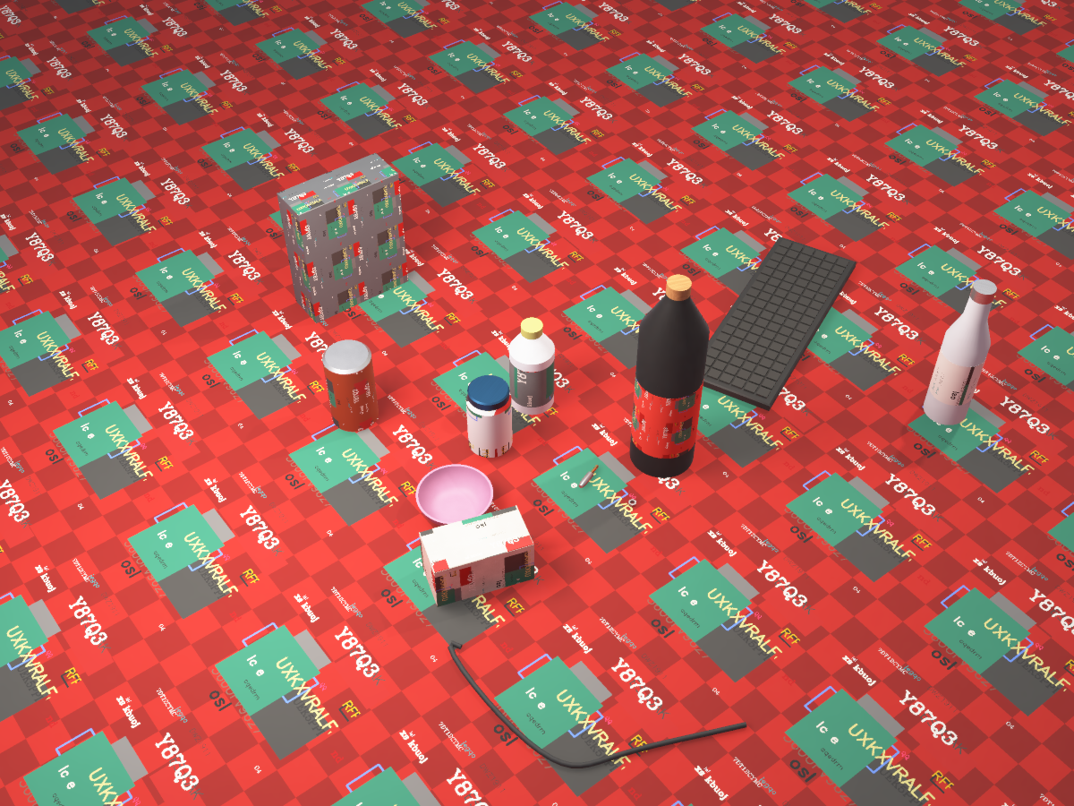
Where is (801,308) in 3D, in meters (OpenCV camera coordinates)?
(0.400, -0.143, 1.990)

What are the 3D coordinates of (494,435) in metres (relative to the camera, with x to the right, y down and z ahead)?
(-0.057, 0.044, 1.767)

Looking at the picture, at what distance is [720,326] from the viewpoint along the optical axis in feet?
6.453

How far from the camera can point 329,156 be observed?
228.5 centimetres

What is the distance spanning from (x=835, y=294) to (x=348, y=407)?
2.518 feet

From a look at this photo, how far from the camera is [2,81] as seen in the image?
2447mm

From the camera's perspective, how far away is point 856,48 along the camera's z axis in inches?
99.37

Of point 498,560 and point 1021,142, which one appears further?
point 1021,142

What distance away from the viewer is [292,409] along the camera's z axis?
6.129ft

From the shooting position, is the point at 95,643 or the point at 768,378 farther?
the point at 768,378

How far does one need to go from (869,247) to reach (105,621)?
1.285 metres

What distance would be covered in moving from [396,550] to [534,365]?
31.3 centimetres

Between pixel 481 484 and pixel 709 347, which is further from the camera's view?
pixel 709 347

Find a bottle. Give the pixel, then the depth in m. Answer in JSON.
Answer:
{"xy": [532, 369], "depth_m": 1.795}

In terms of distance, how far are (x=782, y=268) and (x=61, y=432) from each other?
43.27 inches

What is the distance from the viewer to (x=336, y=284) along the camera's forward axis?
1967mm

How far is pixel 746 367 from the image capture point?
1.902 metres

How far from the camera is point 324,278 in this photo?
1.944m
